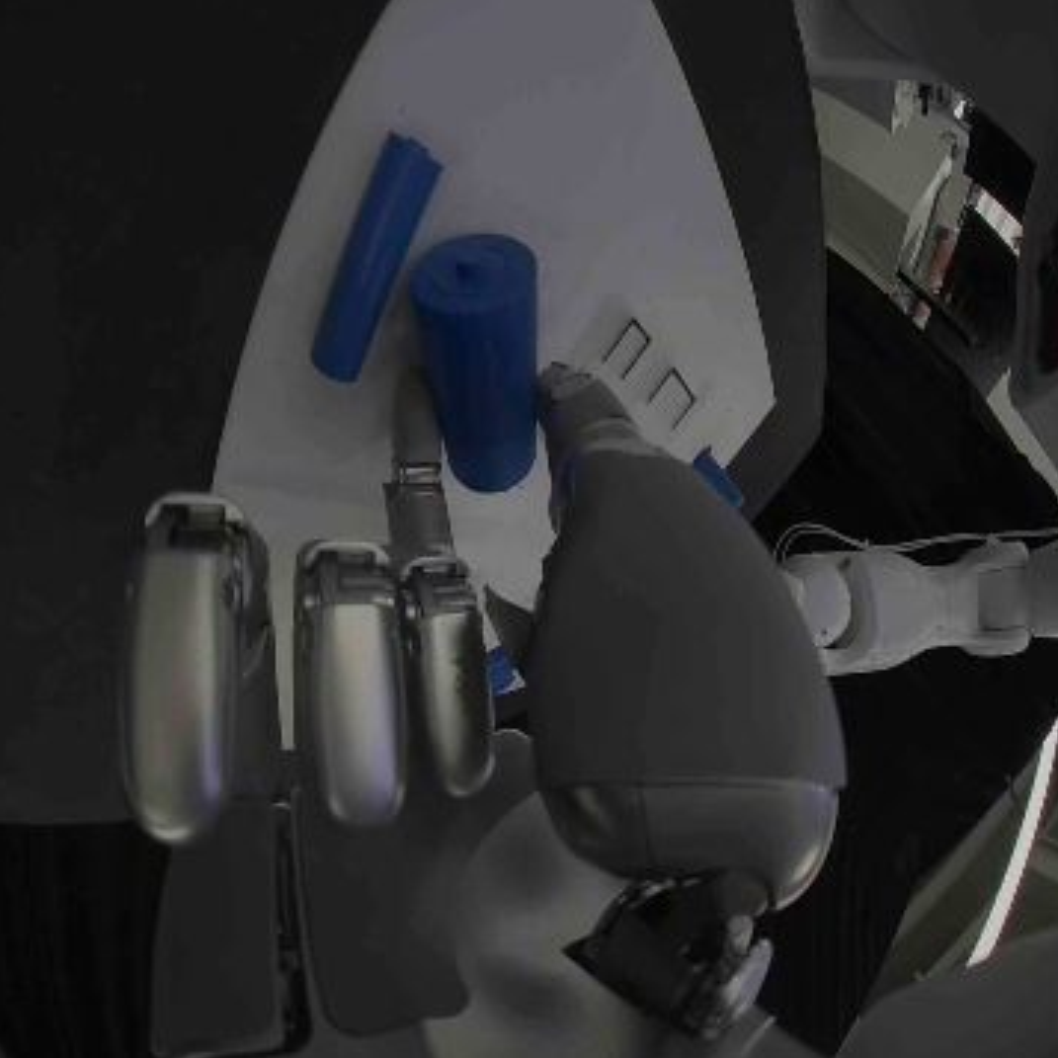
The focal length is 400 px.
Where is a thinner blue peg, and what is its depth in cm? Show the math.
Pixel: (371, 256)
Edges: (325, 373), (417, 142)
Span in pixels = √((417 − 325)² + (373 − 142)²) = 249 px
Physical span ≈ 4.9 cm
Distance = focal length × physical span / span in pixels = 400 × 4.9 / 249 = 7.9 cm
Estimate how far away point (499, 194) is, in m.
0.103
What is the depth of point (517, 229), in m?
0.113
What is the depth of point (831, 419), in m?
1.032
